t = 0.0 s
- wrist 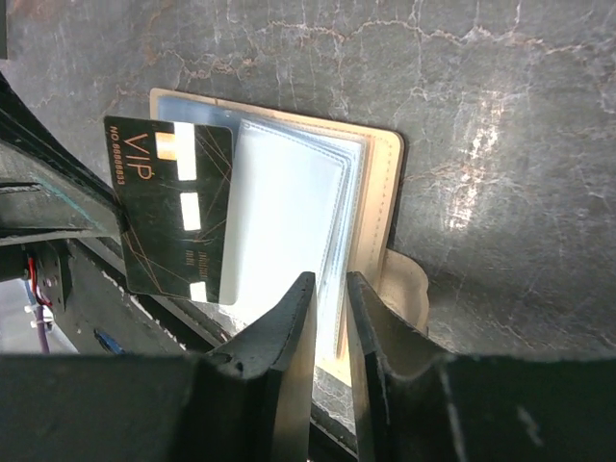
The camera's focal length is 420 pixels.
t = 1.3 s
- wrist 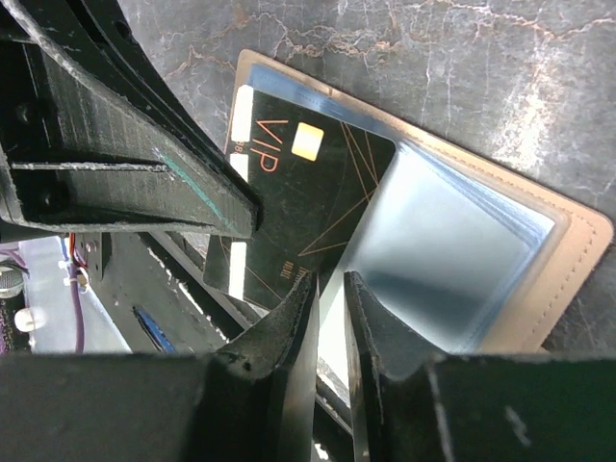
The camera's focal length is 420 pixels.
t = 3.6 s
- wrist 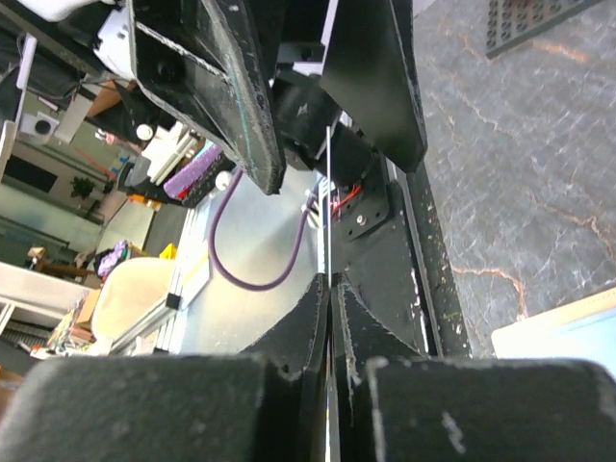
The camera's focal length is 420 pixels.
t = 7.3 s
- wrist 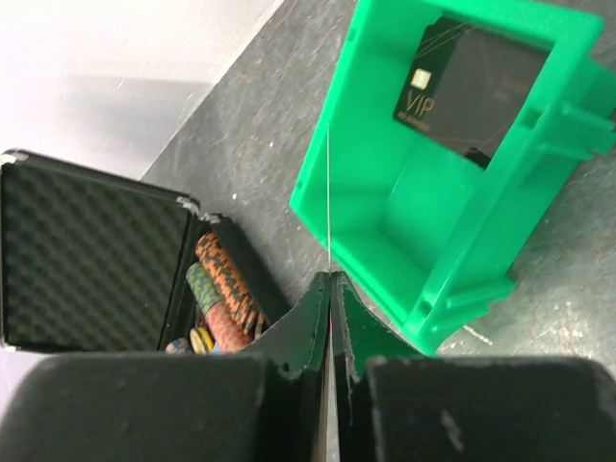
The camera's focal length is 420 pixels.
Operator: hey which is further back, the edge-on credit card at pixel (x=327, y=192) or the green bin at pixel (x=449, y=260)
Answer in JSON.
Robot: {"value": "edge-on credit card"}
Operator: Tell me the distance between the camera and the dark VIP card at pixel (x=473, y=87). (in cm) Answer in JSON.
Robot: {"value_cm": 20.1}
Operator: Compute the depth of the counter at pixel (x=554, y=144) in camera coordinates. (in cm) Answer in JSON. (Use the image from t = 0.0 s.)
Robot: {"value_cm": 10.6}
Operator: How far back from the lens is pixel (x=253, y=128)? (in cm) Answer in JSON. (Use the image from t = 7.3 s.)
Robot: {"value_cm": 46.1}
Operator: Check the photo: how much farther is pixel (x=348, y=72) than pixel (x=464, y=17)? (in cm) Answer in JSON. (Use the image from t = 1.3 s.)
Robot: {"value_cm": 3.4}
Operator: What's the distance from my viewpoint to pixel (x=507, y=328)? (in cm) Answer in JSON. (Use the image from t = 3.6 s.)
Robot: {"value_cm": 28.2}
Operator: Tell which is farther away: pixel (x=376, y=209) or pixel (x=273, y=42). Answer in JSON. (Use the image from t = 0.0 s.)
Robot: {"value": "pixel (x=273, y=42)"}
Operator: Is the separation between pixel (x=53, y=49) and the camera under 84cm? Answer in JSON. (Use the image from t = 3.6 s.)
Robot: {"value": true}
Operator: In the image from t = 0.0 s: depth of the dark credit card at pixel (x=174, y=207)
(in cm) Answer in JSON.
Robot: {"value_cm": 18.3}
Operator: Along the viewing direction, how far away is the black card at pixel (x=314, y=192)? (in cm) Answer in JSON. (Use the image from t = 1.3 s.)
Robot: {"value_cm": 16.6}
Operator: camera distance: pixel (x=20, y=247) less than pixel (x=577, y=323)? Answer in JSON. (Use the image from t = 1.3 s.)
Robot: {"value": false}
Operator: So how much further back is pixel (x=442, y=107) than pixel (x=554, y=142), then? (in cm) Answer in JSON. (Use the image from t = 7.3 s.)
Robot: {"value_cm": 6.7}
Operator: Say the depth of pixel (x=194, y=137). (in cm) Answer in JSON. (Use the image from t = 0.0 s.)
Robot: {"value_cm": 17.5}
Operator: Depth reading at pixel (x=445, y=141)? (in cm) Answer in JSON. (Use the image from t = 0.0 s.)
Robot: {"value_cm": 12.7}
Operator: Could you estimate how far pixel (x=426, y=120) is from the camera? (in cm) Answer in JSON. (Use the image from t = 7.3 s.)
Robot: {"value_cm": 22.6}
